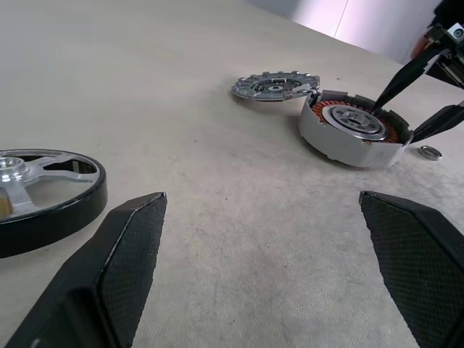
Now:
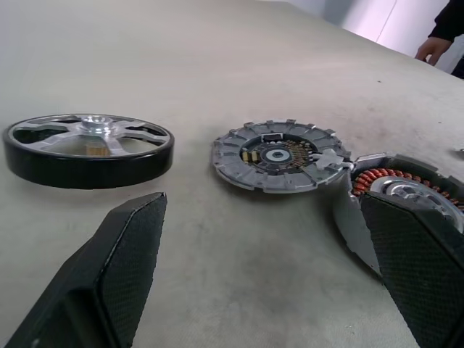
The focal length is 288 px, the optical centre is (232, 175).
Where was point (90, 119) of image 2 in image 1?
[3, 162]
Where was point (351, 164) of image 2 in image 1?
moved
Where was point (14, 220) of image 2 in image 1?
out of view
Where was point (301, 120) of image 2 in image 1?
hidden
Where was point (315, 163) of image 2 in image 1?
moved
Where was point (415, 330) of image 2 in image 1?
on the gripper
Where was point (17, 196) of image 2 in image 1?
out of view
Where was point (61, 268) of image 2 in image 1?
on the gripper
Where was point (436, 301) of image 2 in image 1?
on the gripper
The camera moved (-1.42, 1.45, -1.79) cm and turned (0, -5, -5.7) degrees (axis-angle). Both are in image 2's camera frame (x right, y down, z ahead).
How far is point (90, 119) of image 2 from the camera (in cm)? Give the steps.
In image 1: (3, 162)
Lens distortion: small
Without the rotation = (3, 162) rotated by (0, 5, 5.7) degrees = (44, 143)
Parallax in x = 44 - 90 = -46 px
Pixels from centre = 44 - 232 = -188 px
Depth = (focal length * move right - pixels from centre * move ahead) / parallax = (288 * (-1.42) - (-188) * (-1.79)) / (-46) = (-408.96 - 336.52) / (-46) = -745.48 / (-46) = 16.2 cm
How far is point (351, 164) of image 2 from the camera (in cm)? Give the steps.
In image 1: it moved, so can't triangulate
Depth ≈ 15.5 cm
